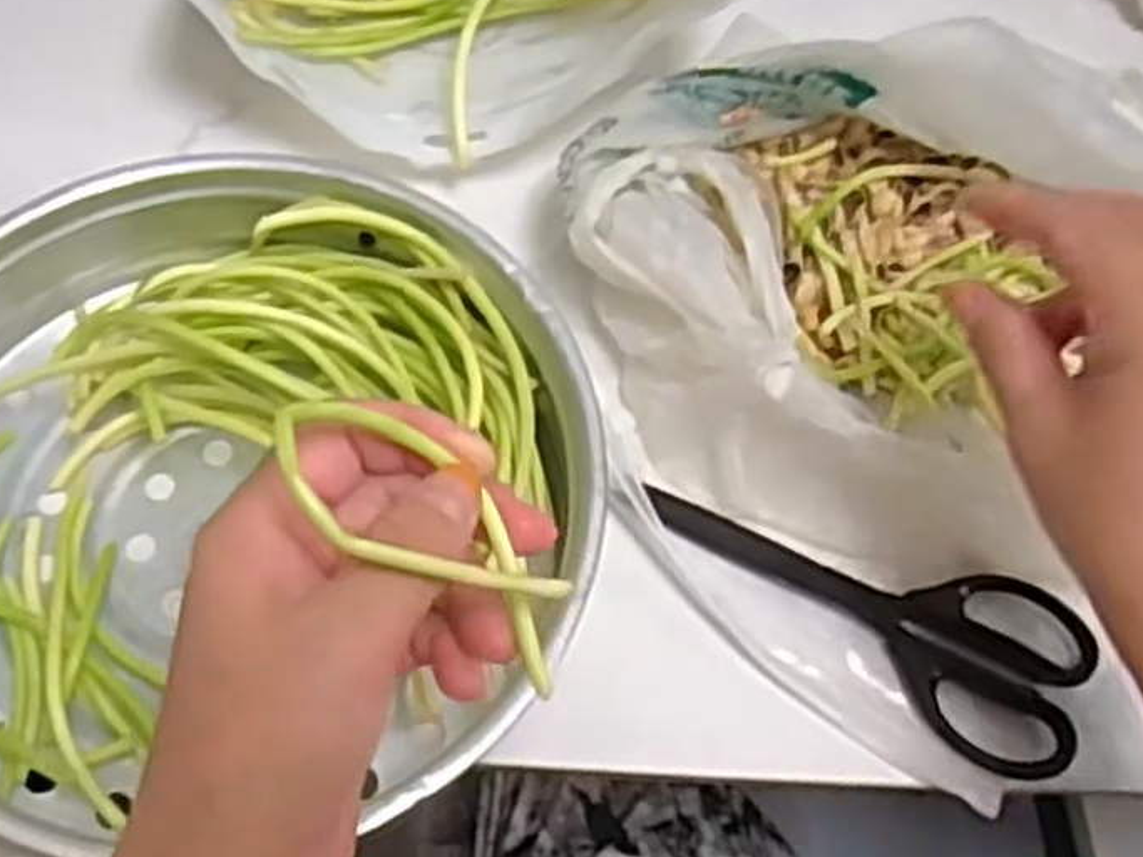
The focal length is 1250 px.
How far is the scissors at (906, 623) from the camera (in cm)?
44.7
